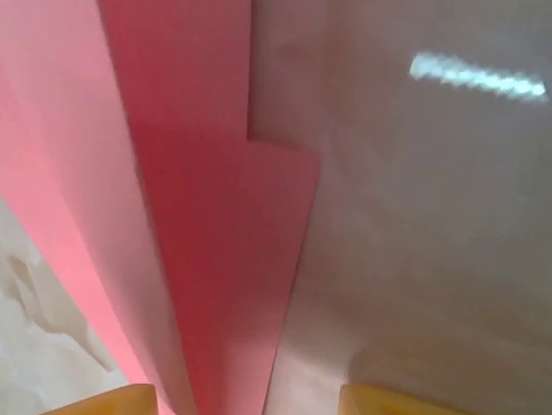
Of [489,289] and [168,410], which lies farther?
[168,410]

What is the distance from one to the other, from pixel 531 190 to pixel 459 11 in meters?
0.024

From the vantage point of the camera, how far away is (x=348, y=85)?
76 mm

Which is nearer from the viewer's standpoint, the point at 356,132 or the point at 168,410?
the point at 356,132

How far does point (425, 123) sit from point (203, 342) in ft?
0.188

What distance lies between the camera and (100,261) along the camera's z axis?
0.110 metres

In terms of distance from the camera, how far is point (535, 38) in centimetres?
6.3

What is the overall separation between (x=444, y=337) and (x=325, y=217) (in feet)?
0.084

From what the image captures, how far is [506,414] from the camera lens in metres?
0.077

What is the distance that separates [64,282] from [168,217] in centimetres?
5.2

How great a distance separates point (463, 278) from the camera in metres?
0.075

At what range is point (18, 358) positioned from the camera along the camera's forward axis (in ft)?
0.510

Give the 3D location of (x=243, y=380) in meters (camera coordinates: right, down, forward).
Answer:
(-0.006, 0.034, 0.100)

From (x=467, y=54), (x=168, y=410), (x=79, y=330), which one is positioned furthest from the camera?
(x=79, y=330)

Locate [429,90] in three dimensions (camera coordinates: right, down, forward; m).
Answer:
(0.021, -0.016, 0.070)

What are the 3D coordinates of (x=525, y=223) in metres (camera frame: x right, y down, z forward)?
(0.032, 0.002, 0.069)

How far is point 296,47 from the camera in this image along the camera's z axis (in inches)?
3.10

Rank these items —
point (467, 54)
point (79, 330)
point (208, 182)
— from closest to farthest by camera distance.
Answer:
point (467, 54), point (208, 182), point (79, 330)

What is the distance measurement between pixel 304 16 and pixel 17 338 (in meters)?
0.132

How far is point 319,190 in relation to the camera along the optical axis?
0.273 ft

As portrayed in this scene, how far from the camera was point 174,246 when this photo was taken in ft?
0.305

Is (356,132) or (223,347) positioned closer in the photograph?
(356,132)
